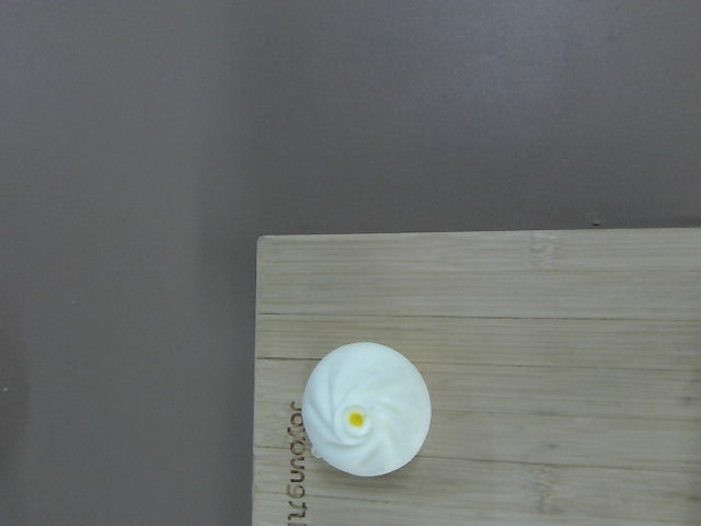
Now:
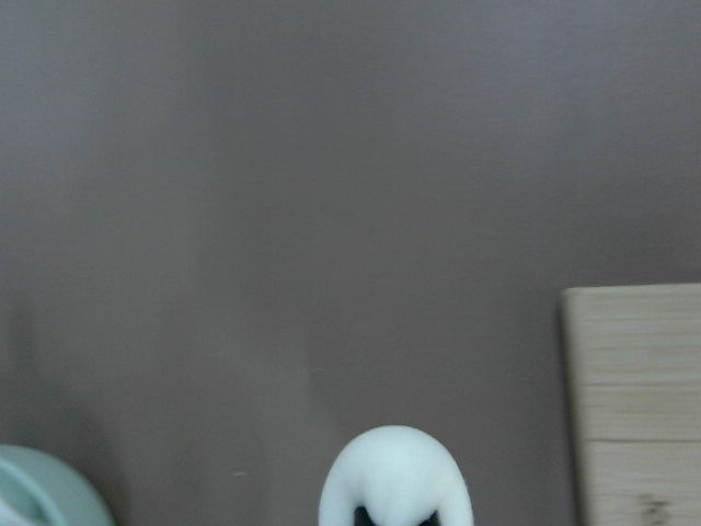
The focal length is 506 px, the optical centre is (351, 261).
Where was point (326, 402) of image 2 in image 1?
[76, 325]
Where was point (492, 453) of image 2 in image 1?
[199, 370]
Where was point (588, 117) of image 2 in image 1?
[299, 97]
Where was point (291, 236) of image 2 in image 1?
[60, 183]
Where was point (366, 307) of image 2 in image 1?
[114, 246]
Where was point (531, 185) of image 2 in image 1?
[251, 151]
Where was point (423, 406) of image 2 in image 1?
[151, 330]
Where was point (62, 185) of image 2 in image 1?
out of view
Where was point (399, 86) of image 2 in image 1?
[156, 60]
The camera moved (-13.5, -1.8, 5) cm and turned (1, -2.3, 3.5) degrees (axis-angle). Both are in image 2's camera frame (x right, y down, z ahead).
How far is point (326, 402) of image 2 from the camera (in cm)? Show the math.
In image 1: (76, 325)
Lens distortion: small
With the camera's turn undone = (76, 325) rotated by (-1, 2.3, -3.5) degrees = (106, 348)
Disparity in x = 106 - 326 = -220 px
Pixels from centre = 106 - 351 = -245 px
Depth = (focal length * move right - pixels from centre * move ahead) / disparity = (506 * (-13.5) - (-245) * 5) / (-220) = (-6831 - (-1225)) / (-220) = -5606 / (-220) = 25.5 cm
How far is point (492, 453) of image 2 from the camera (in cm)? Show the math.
In image 1: (199, 370)
Lens distortion: small
With the camera's turn undone = (199, 370) rotated by (-1, 2.3, -3.5) degrees = (227, 386)
Disparity in x = 227 - 492 = -265 px
Pixels from centre = 227 - 351 = -124 px
Depth = (focal length * move right - pixels from centre * move ahead) / disparity = (506 * (-13.5) - (-124) * 5) / (-265) = (-6831 - (-620)) / (-265) = -6211 / (-265) = 23.4 cm
